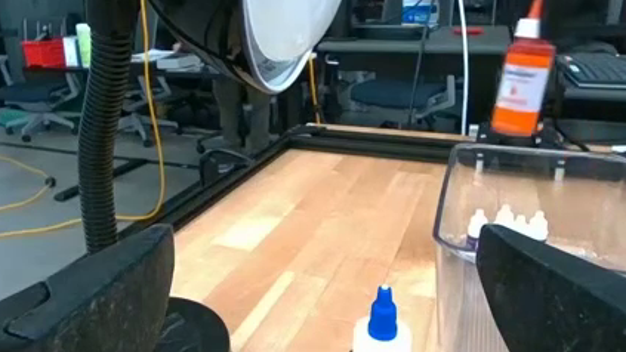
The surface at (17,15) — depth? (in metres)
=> Roughly 3.241 m.
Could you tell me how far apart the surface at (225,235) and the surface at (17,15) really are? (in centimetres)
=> Around 358.7 cm, point to point.
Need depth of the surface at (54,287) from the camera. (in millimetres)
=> 70 mm or so.
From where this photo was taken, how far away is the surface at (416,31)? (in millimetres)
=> It's about 969 mm away.
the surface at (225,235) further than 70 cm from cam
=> no
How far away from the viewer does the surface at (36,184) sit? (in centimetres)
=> About 210.3 cm.
